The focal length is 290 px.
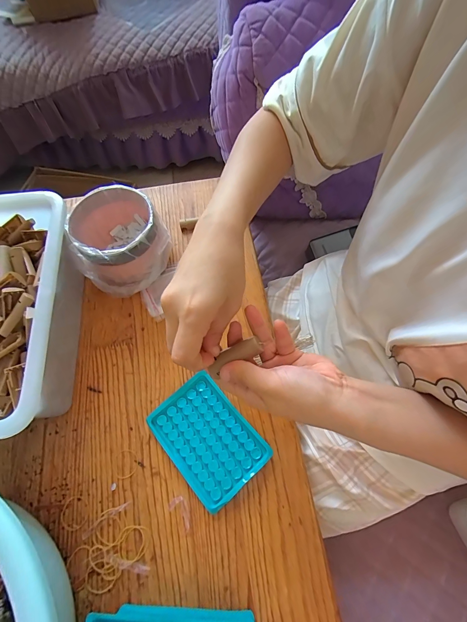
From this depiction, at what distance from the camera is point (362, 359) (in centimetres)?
32.9

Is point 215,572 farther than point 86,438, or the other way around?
point 86,438

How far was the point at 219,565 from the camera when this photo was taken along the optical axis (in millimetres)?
304

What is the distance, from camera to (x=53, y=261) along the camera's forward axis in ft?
1.099

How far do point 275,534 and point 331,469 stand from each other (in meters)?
0.094

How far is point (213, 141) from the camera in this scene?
1.135 metres

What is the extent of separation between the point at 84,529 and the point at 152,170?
4.033ft

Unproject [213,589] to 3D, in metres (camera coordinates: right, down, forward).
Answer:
(-0.020, 0.285, 0.297)

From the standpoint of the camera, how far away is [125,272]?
40.7 centimetres

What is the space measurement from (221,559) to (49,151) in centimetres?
130.0

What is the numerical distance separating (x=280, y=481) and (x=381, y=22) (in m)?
0.421

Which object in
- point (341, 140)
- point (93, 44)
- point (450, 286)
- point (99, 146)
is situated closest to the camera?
point (450, 286)

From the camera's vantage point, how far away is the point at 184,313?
21.1cm

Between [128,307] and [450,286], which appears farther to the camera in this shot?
[128,307]

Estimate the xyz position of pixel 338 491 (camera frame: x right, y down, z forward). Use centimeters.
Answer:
(12.5, 21.6, 34.7)

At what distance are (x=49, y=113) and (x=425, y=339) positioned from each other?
118.2 centimetres

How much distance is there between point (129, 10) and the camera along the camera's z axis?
0.868m

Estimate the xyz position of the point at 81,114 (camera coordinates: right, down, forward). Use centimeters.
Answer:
(-48.9, -63.4, 93.7)

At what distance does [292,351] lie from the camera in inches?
10.36

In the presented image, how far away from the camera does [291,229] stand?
1.893 ft

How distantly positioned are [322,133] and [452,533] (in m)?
0.511

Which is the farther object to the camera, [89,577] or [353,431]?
[89,577]

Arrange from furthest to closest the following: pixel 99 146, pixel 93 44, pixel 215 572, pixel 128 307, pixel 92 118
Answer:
pixel 99 146
pixel 92 118
pixel 93 44
pixel 128 307
pixel 215 572
